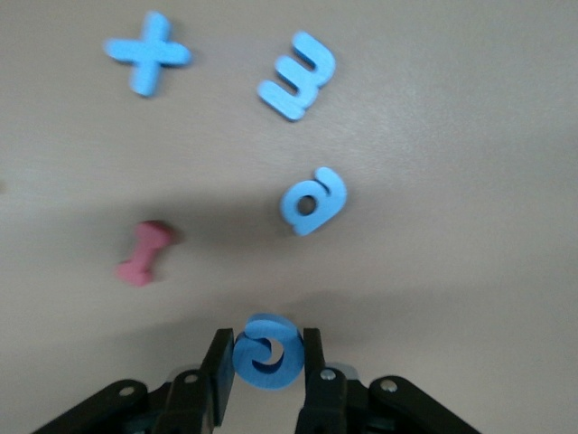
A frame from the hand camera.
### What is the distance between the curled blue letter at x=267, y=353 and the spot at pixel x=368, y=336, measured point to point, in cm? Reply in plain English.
Straight-line distance, the curled blue letter at x=267, y=353 to the spot at pixel x=368, y=336: 6.5 cm.

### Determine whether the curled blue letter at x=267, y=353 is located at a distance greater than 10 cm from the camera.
Yes.

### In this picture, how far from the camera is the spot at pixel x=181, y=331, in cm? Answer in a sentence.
The estimated depth of the spot at pixel x=181, y=331 from the camera is 18.7 cm.

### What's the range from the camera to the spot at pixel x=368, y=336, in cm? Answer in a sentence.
From the lens, the spot at pixel x=368, y=336 is about 18.8 cm away.

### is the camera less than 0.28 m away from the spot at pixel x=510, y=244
Yes.

